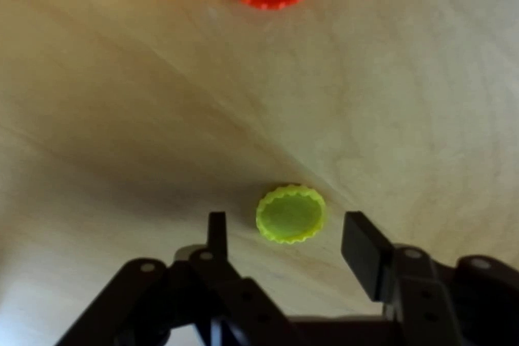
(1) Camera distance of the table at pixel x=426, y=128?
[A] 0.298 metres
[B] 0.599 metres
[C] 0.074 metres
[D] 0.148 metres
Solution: D
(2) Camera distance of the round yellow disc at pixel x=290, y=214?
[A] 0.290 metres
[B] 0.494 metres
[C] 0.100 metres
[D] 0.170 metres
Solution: D
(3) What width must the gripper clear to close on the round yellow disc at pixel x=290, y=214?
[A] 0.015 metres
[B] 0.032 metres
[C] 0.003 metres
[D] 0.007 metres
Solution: B
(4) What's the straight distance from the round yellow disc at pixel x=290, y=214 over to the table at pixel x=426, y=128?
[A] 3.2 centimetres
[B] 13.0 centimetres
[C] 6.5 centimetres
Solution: C
